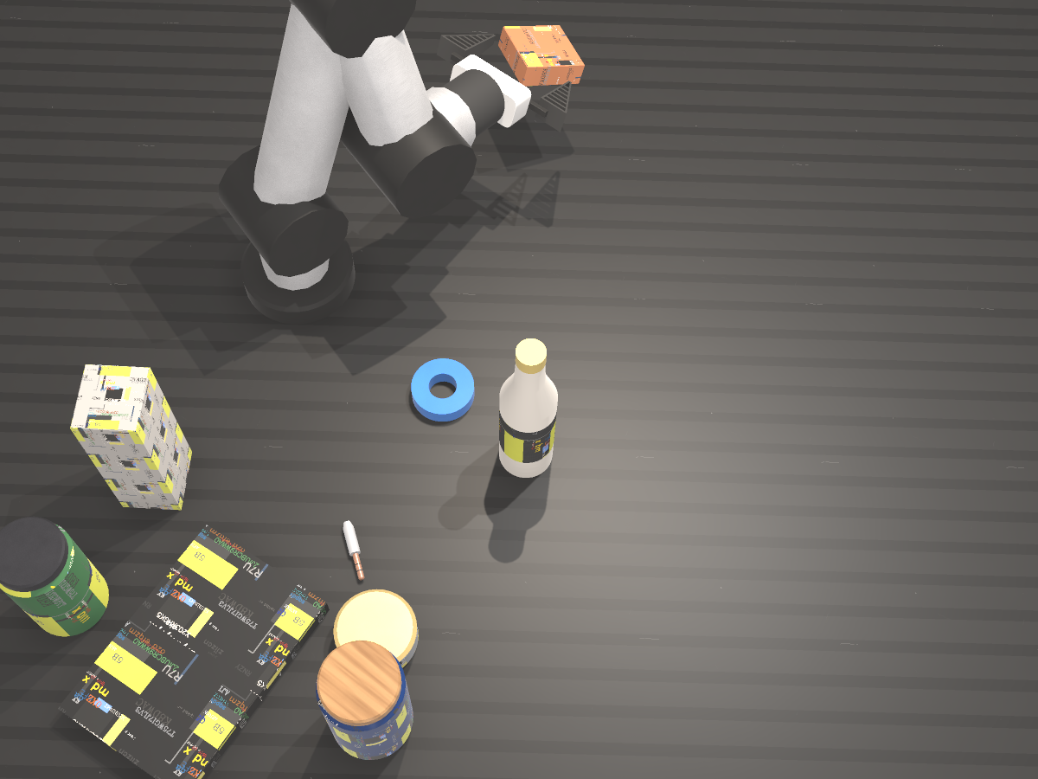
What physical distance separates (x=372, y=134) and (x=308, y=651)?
0.53 metres

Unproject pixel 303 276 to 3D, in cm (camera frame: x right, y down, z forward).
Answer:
(-24.7, -12.9, 145.4)

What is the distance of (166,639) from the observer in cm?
129.1

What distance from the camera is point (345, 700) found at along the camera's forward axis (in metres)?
1.14

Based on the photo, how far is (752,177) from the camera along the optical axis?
63.23 inches

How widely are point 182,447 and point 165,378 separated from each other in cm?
11.9

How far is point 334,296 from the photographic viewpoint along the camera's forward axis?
4.841 ft

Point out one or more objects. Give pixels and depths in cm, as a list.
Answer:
- bottle [528, 413]: 127.7 cm
- box [131, 436]: 121.9 cm

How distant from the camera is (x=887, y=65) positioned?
66.82 inches

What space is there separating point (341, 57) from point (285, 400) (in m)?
0.42

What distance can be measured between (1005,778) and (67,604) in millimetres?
945

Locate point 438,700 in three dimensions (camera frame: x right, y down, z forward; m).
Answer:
(-0.081, 0.316, 1.291)

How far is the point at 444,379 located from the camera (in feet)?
4.78

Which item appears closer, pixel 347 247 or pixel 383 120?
pixel 383 120

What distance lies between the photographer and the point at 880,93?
167.4cm

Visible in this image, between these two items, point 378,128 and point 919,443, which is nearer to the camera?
point 378,128

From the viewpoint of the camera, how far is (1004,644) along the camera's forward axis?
1.33m

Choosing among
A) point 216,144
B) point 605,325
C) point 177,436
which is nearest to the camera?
point 177,436
